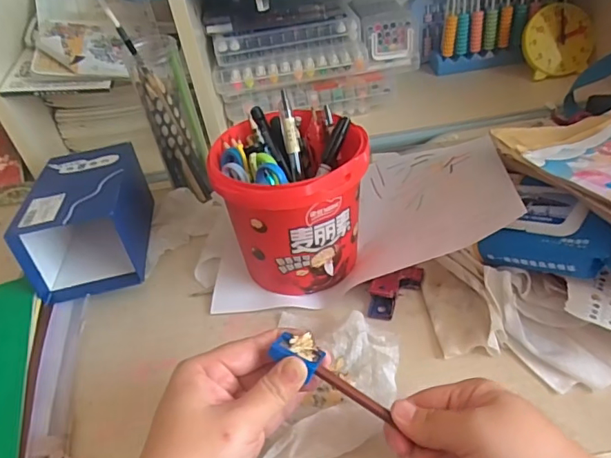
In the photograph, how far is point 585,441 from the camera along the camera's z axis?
332 millimetres

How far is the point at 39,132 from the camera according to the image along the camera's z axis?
0.645 metres

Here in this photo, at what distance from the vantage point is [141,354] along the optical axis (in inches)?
17.28

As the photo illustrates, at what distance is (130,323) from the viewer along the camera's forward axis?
46.0 cm

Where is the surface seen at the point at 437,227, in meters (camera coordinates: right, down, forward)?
(0.121, -0.001, 0.455)

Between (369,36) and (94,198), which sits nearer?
(94,198)

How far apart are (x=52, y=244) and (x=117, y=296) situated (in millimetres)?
92

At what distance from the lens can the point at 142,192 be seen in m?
0.559

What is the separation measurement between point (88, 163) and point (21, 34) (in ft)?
0.795

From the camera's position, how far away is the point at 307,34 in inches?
24.11

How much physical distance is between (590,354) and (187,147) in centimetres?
42.4

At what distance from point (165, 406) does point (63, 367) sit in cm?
18.3

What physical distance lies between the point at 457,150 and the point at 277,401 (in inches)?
14.31

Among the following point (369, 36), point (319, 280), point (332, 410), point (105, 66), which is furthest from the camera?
point (369, 36)

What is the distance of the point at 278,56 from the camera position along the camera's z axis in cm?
63.3

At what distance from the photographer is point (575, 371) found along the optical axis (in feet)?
1.175

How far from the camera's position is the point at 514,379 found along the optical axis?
0.368 meters

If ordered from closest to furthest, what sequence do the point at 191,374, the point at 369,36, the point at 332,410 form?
the point at 191,374, the point at 332,410, the point at 369,36

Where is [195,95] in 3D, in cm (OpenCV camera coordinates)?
(-13.0, -15.8, 59.6)

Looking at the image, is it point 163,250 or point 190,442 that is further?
point 163,250

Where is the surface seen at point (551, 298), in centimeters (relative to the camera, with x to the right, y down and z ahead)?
(20.4, 5.8, 40.9)

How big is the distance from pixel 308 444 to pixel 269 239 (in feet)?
0.519
